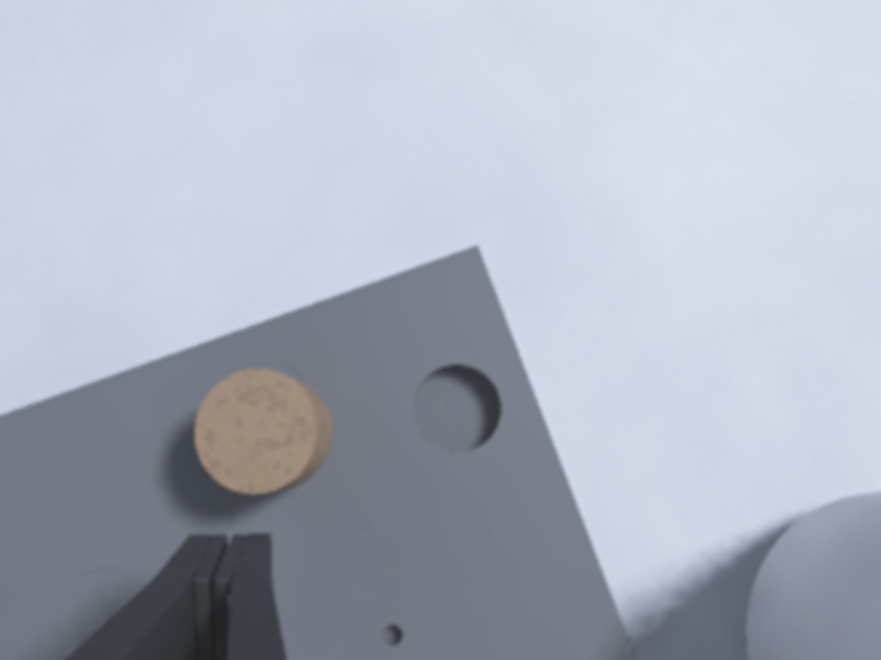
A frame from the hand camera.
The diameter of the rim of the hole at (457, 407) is 1.9 cm.
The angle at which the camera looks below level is 82 deg.
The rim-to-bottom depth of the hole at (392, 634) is 0.4 cm.
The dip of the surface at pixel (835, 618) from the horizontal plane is 89 deg.
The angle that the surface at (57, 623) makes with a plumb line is 90 deg.
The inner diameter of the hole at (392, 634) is 0.4 cm.
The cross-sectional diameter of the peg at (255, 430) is 2.4 cm.
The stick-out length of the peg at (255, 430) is 2.2 cm.
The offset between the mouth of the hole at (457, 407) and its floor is 0.7 cm.
